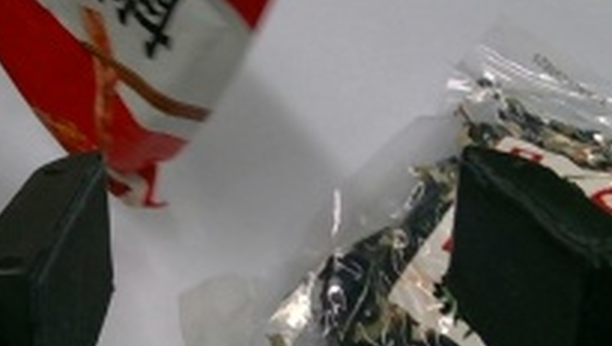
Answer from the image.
Between the surface at (43,198) and the surface at (237,189), the greater distance from the camera belongs to the surface at (237,189).
The distance between the lens and the surface at (523,222) is 9 cm.
The camera is separated from the surface at (404,311) by 23 cm.
Of the surface at (428,135) and the surface at (37,260), the lower depth value goes to the surface at (37,260).
The surface at (198,296) and the surface at (43,198) sit about 17 cm from each other.
